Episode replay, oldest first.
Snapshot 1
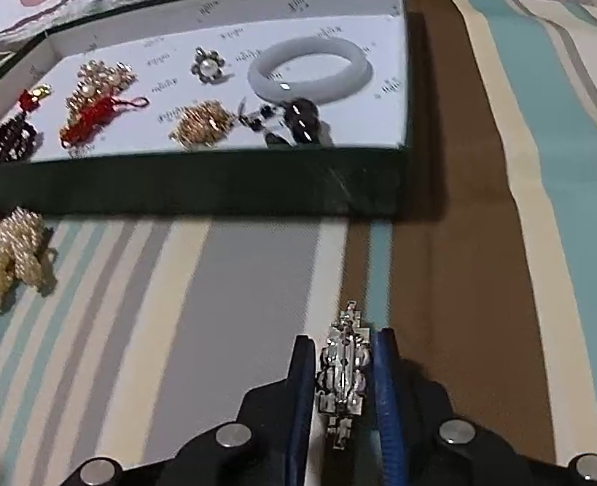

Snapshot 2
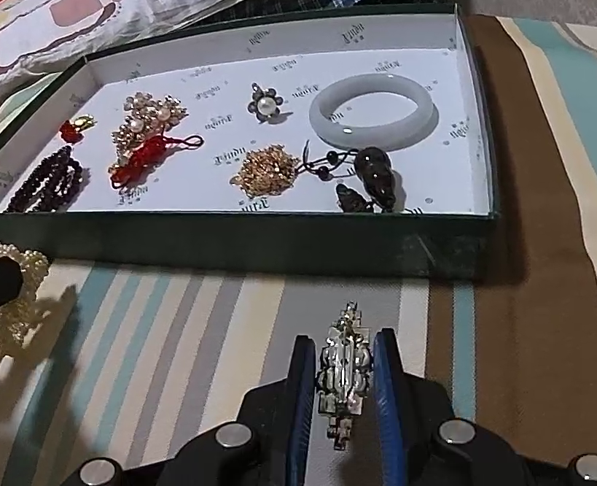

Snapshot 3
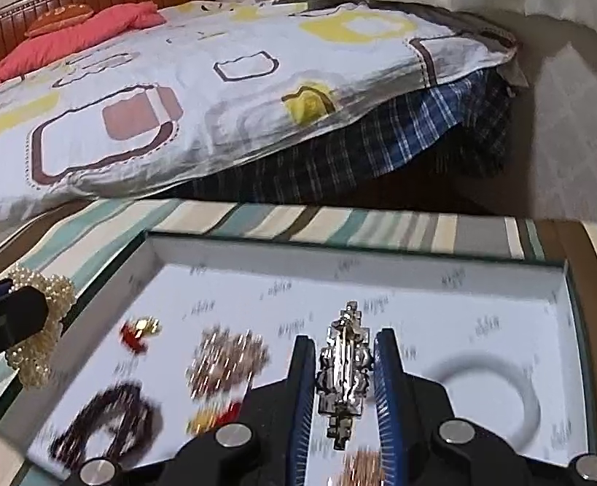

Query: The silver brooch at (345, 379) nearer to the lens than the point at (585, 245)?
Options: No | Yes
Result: Yes
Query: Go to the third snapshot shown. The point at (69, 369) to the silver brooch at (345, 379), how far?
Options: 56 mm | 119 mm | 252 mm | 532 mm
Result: 252 mm
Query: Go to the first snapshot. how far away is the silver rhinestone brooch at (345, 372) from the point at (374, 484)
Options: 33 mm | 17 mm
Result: 33 mm
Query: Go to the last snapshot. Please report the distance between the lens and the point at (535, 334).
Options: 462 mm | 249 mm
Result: 249 mm
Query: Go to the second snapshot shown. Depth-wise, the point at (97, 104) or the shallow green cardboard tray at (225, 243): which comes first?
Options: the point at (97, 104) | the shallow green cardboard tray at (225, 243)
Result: the shallow green cardboard tray at (225, 243)
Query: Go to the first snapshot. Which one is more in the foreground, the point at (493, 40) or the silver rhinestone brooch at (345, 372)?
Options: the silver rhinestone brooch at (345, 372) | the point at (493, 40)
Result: the silver rhinestone brooch at (345, 372)
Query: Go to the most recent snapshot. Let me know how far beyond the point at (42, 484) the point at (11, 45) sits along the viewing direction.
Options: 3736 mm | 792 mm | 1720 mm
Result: 1720 mm
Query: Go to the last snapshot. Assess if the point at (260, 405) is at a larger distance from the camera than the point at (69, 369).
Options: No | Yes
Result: No
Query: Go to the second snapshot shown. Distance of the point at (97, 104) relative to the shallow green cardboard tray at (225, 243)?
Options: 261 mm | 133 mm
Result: 261 mm
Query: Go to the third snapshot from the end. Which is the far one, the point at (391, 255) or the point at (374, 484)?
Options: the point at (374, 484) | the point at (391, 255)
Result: the point at (391, 255)
